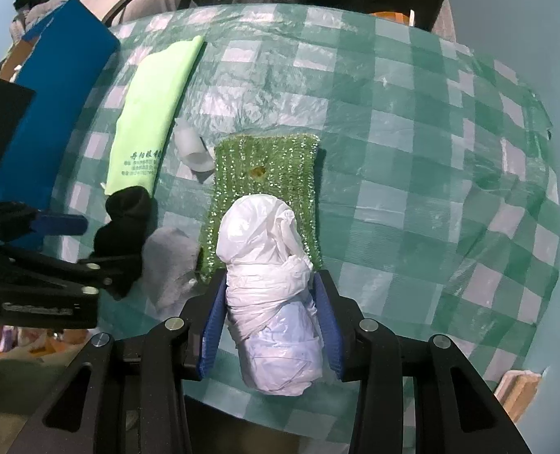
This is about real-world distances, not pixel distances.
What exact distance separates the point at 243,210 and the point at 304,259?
37 millimetres

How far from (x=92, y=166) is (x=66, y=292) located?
185 millimetres

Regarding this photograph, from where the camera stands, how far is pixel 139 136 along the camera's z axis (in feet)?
0.64

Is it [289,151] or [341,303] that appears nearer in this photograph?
[341,303]

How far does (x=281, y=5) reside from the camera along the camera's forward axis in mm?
192

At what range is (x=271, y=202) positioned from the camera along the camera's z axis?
115mm

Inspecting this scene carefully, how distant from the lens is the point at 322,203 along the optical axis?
17.2cm

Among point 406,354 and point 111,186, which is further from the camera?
point 111,186

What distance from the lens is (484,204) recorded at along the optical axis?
150mm

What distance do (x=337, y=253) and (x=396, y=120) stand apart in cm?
11.2

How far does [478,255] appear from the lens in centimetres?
14.7

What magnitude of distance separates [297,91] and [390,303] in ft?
0.57

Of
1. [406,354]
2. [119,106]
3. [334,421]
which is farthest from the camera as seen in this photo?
[119,106]

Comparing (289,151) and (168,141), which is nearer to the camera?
(289,151)

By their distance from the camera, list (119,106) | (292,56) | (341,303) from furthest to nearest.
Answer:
(119,106) → (292,56) → (341,303)

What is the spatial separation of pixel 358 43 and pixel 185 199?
0.676ft

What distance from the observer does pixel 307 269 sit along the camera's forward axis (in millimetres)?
114

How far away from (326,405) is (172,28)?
408 mm

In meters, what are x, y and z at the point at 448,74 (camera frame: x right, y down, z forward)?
(0.157, -0.136, 0.163)

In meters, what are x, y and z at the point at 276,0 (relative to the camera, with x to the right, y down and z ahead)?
(-0.002, -0.475, 0.374)

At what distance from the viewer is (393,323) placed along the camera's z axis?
6.08 inches

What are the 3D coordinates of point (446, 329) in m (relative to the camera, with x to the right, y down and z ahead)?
(0.123, 0.077, 0.147)

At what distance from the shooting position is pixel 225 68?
0.637 ft
